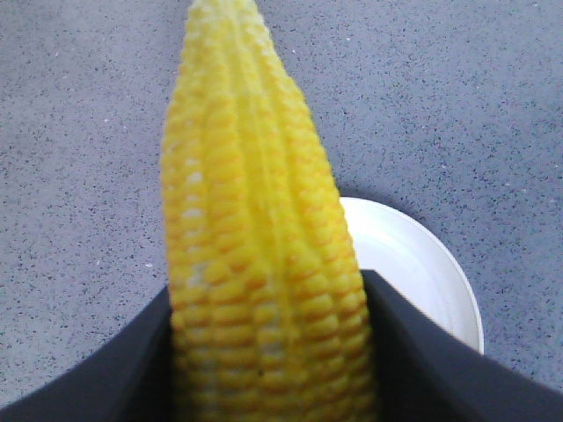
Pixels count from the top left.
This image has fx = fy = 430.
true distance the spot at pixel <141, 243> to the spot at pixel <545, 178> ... 35 centimetres.
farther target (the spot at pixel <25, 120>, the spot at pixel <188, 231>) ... The spot at pixel <25, 120>.
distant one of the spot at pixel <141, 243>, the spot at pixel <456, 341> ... The spot at pixel <141, 243>.
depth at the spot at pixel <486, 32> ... 42 centimetres.
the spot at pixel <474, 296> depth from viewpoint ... 35 centimetres.
